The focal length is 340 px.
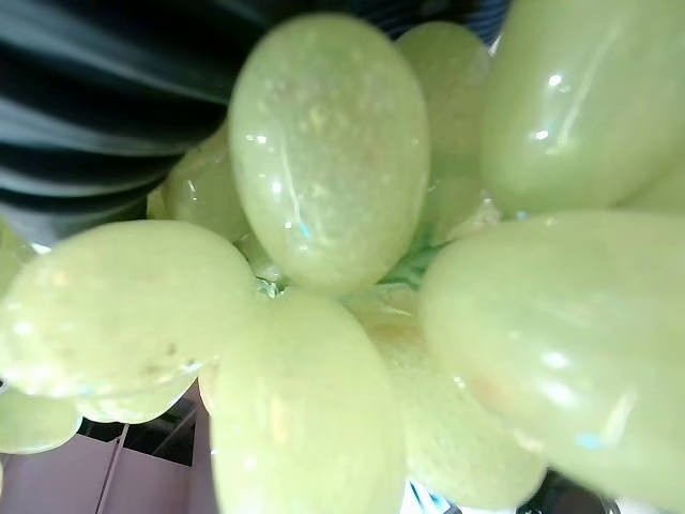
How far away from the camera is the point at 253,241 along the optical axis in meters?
0.07

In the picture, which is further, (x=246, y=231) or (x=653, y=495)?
(x=246, y=231)

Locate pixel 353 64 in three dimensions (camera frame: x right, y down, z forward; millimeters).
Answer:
(4, -33, 55)

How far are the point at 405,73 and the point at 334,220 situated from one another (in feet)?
0.09

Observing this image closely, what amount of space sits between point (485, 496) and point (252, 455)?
46 millimetres

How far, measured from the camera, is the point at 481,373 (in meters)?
0.06

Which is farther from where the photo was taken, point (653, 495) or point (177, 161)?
point (177, 161)

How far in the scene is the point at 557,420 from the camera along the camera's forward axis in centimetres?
5.3

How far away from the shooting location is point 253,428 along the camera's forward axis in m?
0.06

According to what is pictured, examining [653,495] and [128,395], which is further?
[128,395]

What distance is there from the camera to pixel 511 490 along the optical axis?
6.4 centimetres

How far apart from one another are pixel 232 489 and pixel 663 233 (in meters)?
0.08

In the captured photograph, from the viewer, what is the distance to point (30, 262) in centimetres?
6.9

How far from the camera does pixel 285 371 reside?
2.13 inches

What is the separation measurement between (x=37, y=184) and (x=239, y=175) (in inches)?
1.39

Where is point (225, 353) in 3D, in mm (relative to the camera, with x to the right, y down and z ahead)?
(-18, 15, 62)

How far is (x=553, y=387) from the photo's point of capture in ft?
0.16

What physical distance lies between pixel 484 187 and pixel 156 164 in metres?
0.06

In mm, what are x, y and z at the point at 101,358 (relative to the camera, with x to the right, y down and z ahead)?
(-37, 14, 56)

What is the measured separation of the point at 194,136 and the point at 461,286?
55 millimetres

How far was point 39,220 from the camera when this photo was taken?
0.07m
